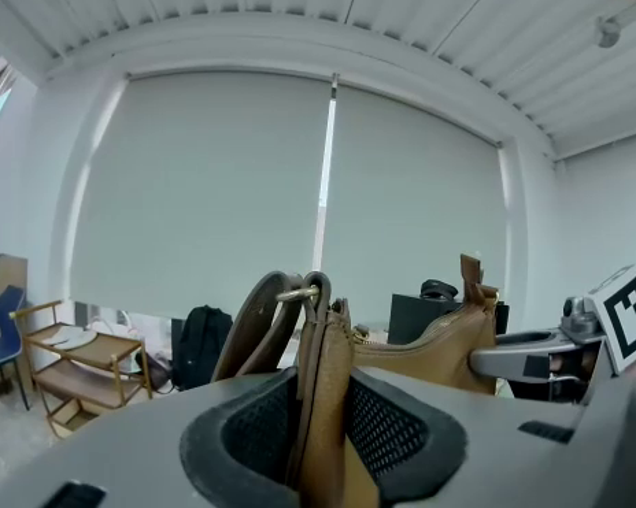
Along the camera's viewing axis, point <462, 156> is 1.49 metres out.
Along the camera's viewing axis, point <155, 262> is 1.06 metres out.
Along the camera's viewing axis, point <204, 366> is 0.93 metres out.
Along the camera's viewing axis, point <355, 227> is 1.27 metres out.
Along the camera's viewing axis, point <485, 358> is 0.14 metres out.
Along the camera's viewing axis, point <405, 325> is 0.90 metres out.
